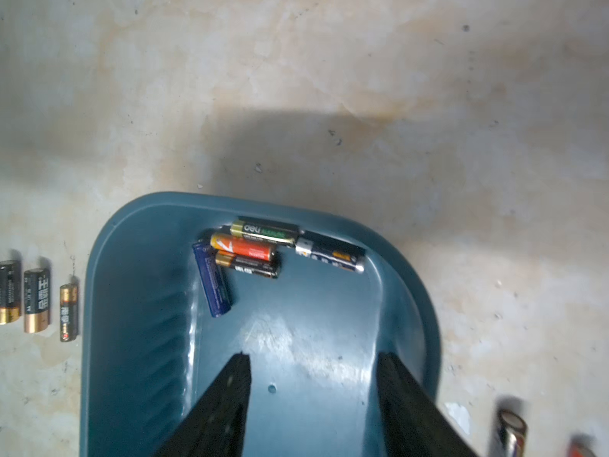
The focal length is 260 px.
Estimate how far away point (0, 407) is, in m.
0.24
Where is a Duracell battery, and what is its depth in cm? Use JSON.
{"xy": [69, 291], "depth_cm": 21.0}
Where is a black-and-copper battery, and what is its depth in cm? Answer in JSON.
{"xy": [36, 279], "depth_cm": 21.4}
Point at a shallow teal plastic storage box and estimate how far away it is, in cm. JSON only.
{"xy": [313, 323], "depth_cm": 16.9}
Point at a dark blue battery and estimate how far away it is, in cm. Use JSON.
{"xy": [213, 284], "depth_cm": 17.1}
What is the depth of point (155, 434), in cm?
16.6
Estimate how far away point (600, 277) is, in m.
0.14
